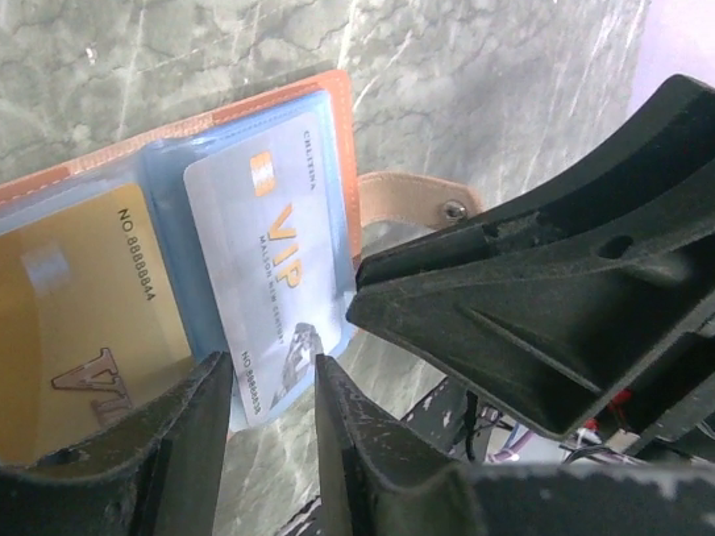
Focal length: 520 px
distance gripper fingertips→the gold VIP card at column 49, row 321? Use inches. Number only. 2.6
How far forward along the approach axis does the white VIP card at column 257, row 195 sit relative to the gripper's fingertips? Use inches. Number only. 1.3
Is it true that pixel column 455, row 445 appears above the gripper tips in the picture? no
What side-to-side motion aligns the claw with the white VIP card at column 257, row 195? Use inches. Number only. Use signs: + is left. 0.4
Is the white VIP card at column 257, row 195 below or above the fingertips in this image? above
